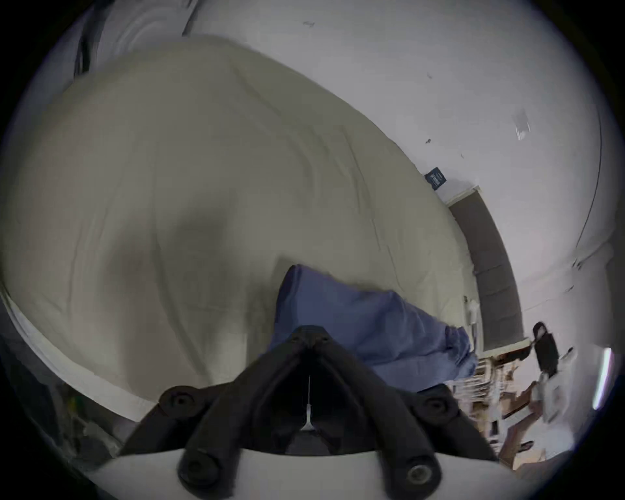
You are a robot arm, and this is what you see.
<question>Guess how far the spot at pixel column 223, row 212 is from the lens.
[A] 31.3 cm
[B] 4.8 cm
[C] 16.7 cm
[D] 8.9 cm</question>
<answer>C</answer>
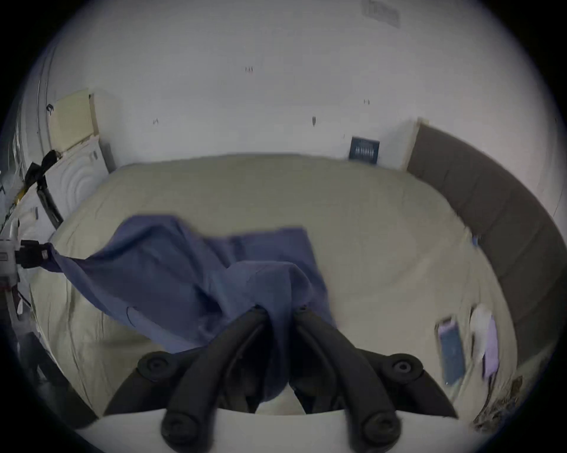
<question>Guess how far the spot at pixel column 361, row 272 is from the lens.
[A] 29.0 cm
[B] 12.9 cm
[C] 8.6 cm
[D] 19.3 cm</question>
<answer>A</answer>
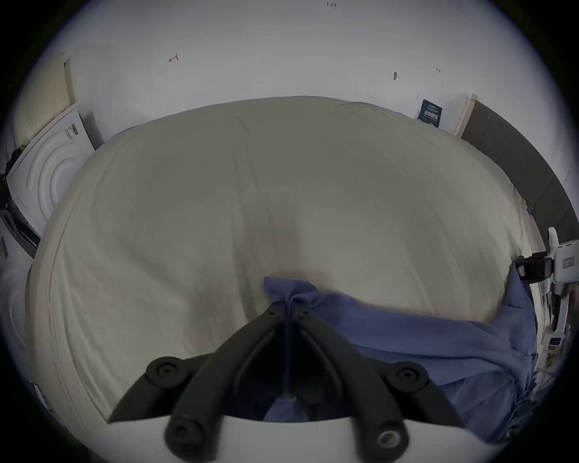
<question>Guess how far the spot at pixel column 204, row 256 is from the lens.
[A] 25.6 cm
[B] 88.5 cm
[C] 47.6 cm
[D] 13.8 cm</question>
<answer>D</answer>
